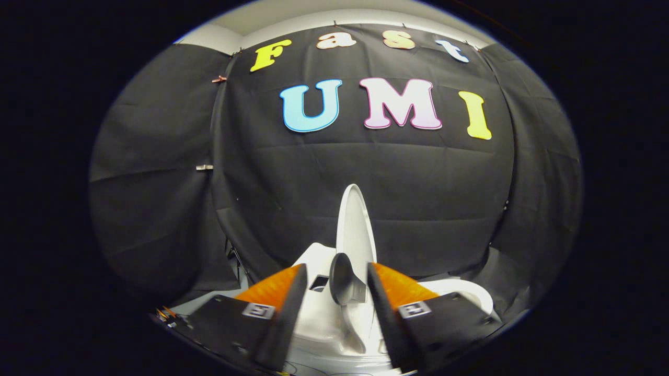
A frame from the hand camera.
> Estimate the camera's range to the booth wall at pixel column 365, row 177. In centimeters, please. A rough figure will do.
68 cm
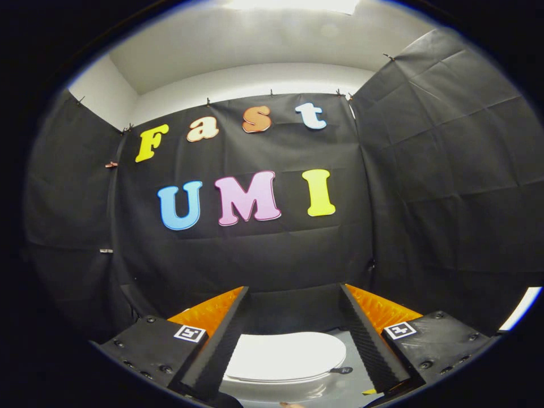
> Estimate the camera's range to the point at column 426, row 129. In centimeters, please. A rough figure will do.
59 cm
